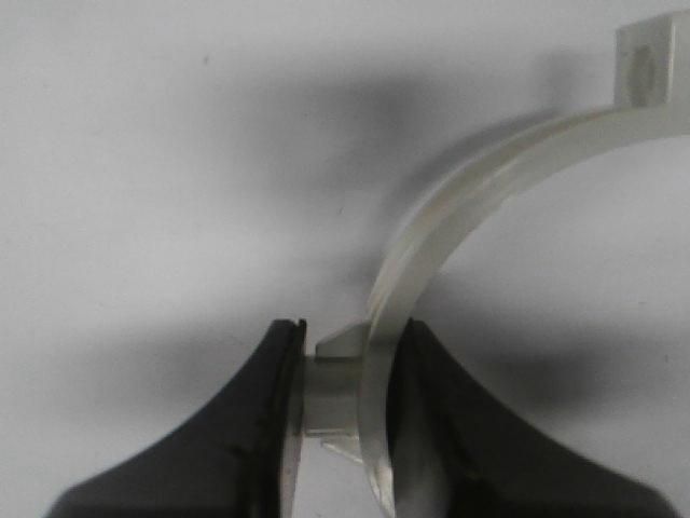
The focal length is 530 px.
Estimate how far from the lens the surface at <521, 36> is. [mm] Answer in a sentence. The surface at <521, 36> sits 137 mm from the camera.
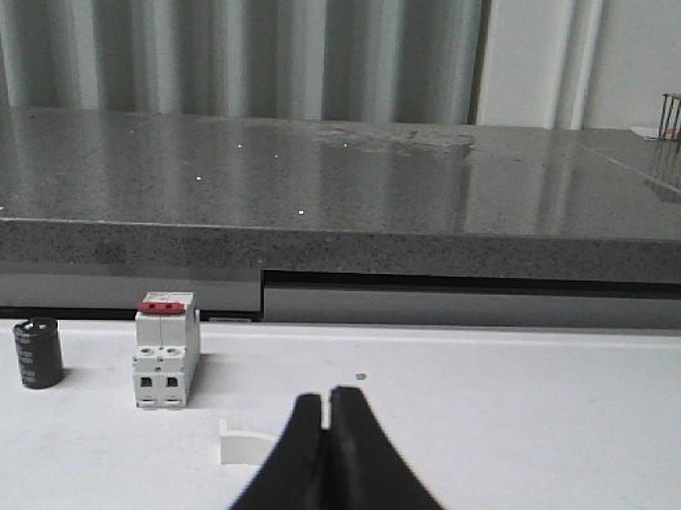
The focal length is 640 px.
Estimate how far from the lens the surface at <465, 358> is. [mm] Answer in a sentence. The surface at <465, 358> sits 560 mm from the camera.
